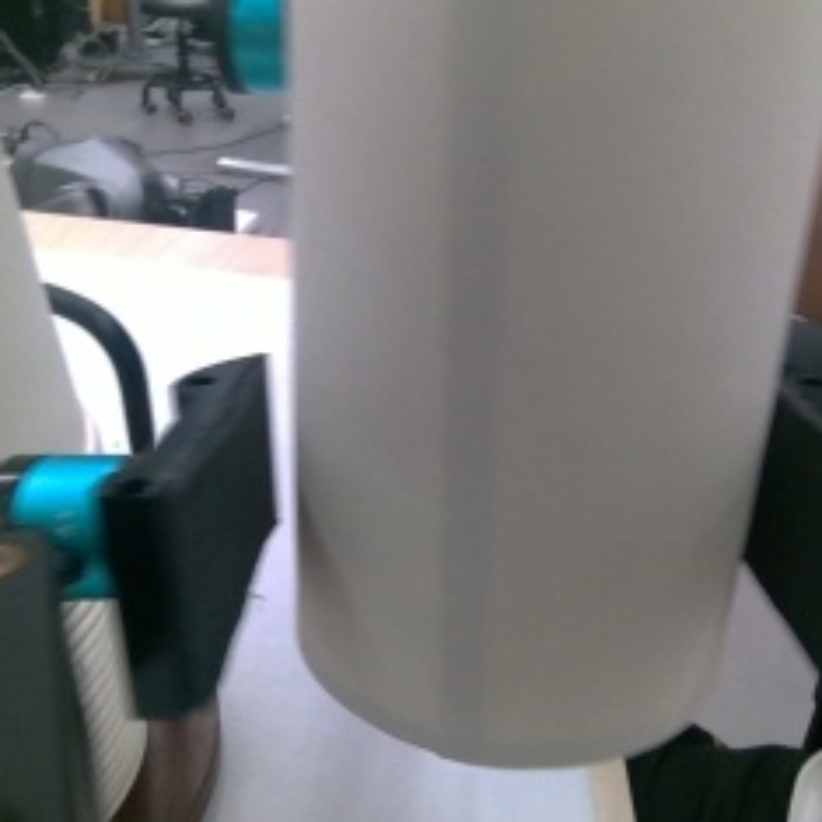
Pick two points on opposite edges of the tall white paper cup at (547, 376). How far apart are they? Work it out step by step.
Real span ≈ 5.7 cm
Edges: (295, 376), (778, 376)
Span in the image = 778 - 295 = 483 px
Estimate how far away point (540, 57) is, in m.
0.070
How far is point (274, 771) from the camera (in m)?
0.219
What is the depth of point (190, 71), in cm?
340.7
